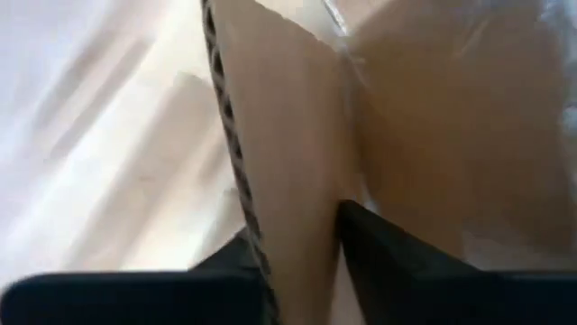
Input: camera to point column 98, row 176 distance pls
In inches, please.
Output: 9.6 inches or so.
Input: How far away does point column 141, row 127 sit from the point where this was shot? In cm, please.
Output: The depth is 24.9 centimetres.
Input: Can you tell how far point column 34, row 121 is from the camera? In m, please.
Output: About 0.241 metres from the camera.
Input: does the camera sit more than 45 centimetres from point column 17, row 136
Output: No.
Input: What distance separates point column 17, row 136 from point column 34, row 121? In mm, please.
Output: The distance is about 18 millimetres.
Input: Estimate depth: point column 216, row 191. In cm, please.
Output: Maybe 25.3 centimetres.
